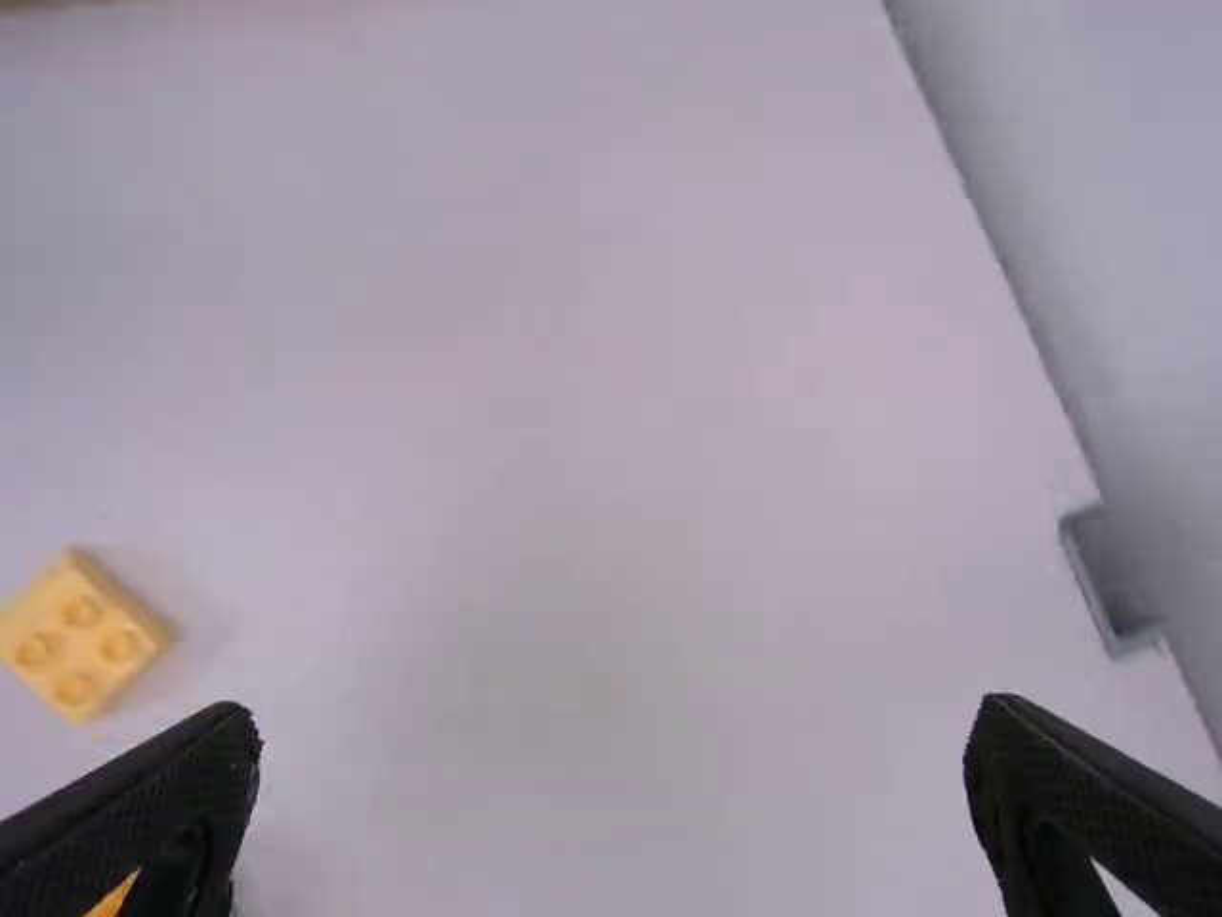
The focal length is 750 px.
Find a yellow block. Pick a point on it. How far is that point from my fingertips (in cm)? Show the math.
Where the fingertips would meet: at (618, 742), depth ≈ 9.5 cm
Yellow block: at (79, 639), depth ≈ 22.5 cm
Forward = object depth − fingertip depth = 22.5 − 9.5 = 13.0 cm
Right of the fingertips ≈ -16.3 cm
Down from the fingertips ≈ 1.7 cm
Total distance = √(forward² + right² + down²) = √(13.0² + (-16.3)² + 1.7²) = 20.9 cm
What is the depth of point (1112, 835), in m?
0.07
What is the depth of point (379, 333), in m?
0.28
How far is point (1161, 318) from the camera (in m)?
0.31
